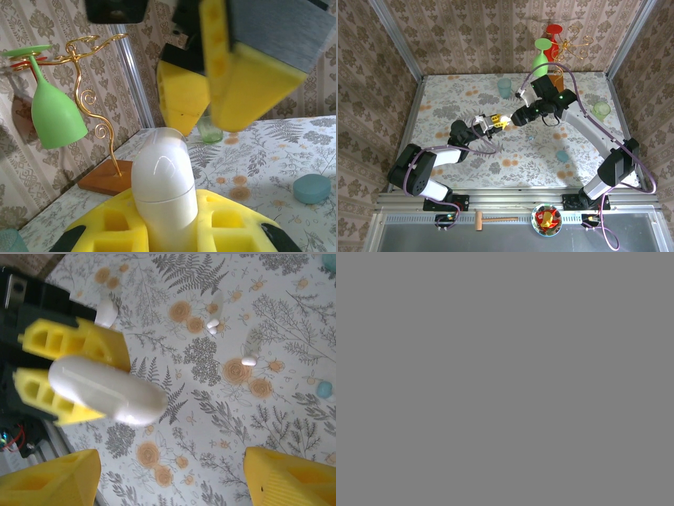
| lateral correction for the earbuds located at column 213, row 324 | right |
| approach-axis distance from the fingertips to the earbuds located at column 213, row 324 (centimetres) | 26.4 |
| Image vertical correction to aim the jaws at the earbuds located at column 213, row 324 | up |
